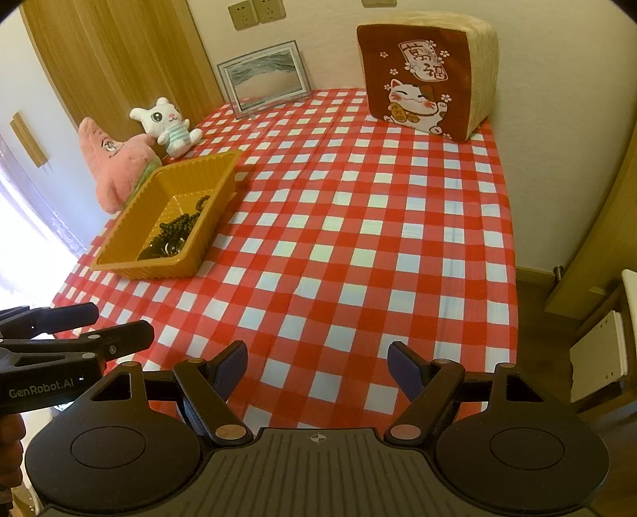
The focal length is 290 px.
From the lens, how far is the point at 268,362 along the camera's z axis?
0.31 metres

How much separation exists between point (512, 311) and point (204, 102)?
980mm

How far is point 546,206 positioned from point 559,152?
21.8 cm

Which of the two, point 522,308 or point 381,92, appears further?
point 522,308

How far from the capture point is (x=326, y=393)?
0.899ft

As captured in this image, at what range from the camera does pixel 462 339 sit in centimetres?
27.5

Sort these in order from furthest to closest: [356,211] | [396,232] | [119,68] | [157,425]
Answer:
1. [119,68]
2. [356,211]
3. [396,232]
4. [157,425]

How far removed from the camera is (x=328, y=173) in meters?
0.49

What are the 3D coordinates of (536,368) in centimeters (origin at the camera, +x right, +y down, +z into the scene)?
(82.4, 35.1, 85.8)

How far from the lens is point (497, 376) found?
0.247ft

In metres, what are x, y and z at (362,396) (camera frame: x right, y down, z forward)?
(0.043, 0.116, 0.265)

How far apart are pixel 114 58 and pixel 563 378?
1.74 m

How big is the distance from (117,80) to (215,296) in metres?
0.64

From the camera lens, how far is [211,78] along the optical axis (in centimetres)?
78.9

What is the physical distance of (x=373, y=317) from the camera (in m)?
0.32

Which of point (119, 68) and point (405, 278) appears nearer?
point (405, 278)

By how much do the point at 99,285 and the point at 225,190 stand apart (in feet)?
0.99

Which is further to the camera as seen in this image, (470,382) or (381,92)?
(381,92)

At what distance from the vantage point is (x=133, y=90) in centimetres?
54.5

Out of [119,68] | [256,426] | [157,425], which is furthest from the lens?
[119,68]

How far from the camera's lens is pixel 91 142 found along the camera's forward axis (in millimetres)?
454

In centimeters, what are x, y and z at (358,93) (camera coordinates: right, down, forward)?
(11.0, -48.5, 68.8)

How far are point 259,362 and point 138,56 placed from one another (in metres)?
0.81
